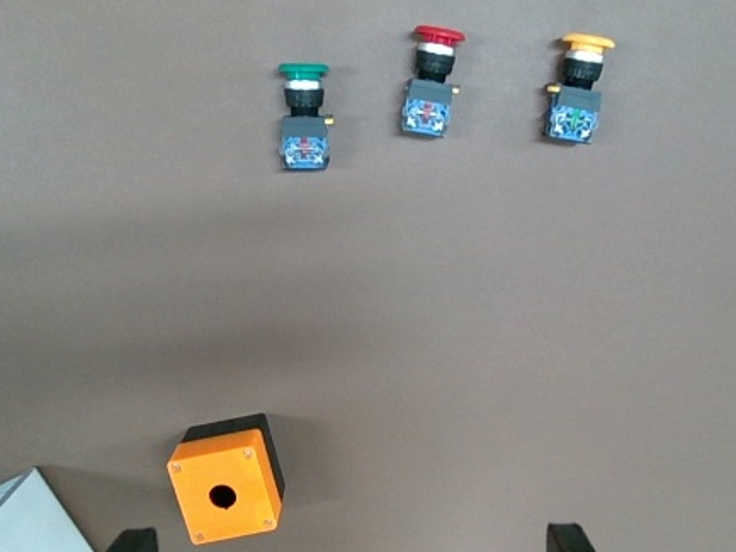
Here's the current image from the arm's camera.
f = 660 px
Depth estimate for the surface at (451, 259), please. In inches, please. 21.5
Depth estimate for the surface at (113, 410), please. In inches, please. 22.7
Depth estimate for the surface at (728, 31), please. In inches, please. 19.8
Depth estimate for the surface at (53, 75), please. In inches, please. 20.2
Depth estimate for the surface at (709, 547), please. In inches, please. 24.0
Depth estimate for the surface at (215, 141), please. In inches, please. 20.7
